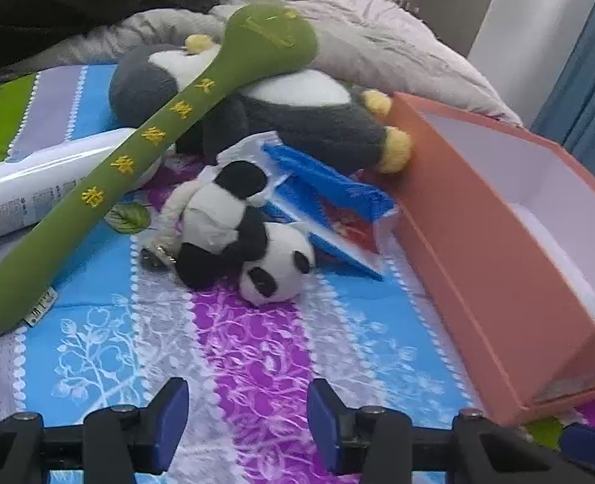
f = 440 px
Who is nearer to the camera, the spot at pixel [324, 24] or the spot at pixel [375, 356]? The spot at pixel [324, 24] and the spot at pixel [375, 356] differ in depth, and the closer of them is the spot at pixel [375, 356].
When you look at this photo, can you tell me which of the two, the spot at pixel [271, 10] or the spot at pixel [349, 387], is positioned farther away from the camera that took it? Out of the spot at pixel [271, 10] and the spot at pixel [349, 387], the one further from the camera is the spot at pixel [271, 10].
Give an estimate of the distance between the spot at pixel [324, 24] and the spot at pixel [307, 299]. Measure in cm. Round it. The actual distance between the spot at pixel [324, 24] and the spot at pixel [307, 299] is close to 59 centimeters.
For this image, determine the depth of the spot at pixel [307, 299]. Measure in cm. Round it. The distance between the lens and the spot at pixel [307, 299] is 35 centimeters.
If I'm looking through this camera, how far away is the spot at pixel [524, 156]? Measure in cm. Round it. From the viewpoint of this photo, the spot at pixel [524, 156] is 58 centimeters away.
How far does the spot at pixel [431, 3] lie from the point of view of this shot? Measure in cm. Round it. By my estimate, the spot at pixel [431, 3] is 202 centimeters from the camera.
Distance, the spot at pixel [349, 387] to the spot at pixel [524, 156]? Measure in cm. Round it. The segment joining the spot at pixel [349, 387] and the spot at pixel [524, 156] has a length of 47 centimeters.
